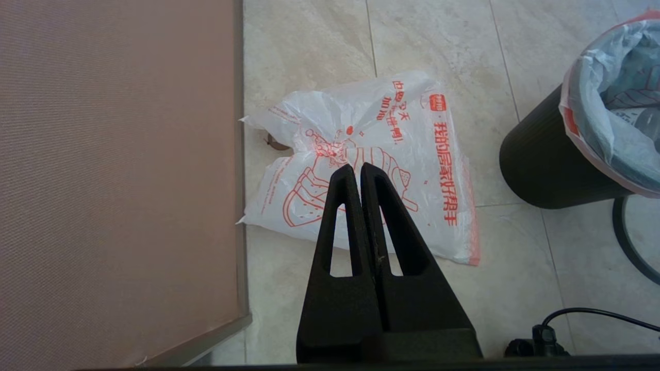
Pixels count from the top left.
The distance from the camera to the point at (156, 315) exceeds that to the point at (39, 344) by 13.0 cm.
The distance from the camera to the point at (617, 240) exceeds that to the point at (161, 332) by 30.6 cm.
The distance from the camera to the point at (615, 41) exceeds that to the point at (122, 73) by 12.8 cm.
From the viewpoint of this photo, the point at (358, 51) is 82.5 cm away.
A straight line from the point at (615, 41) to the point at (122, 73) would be 63.3 cm long.
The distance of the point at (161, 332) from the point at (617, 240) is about 83.4 cm.
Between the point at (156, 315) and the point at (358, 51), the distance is 70.5 cm.
